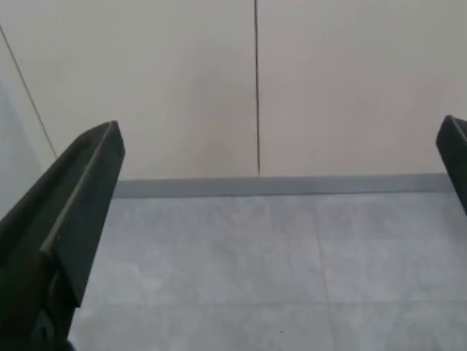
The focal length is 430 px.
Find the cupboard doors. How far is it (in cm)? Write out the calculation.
Location: (247, 29)
Endpoints: (9, 44), (255, 44)
Span in the image = 255 - 9 = 246 px
Actual span ~ 39.4 cm
Distance = focal length * actual span / span in the image = 430 * 39.4 / 246 = 68.9 cm
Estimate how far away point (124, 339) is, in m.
0.770
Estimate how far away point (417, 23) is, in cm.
67.6
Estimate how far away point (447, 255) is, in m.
0.887
